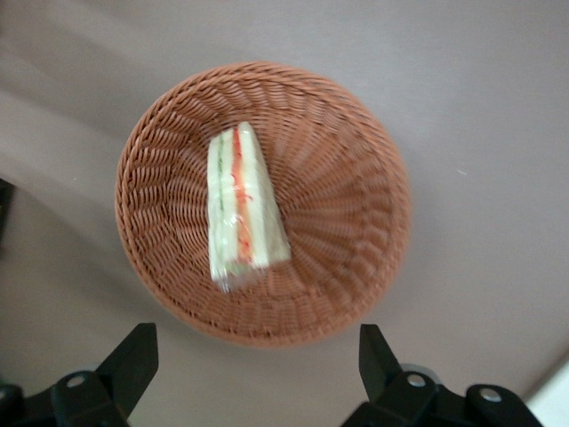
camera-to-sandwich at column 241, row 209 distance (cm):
29.0
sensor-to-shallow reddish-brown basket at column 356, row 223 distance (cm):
37.5
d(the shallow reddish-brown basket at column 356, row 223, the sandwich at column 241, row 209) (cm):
14.2
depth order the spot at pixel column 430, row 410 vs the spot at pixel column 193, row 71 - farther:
spot at pixel column 193, row 71
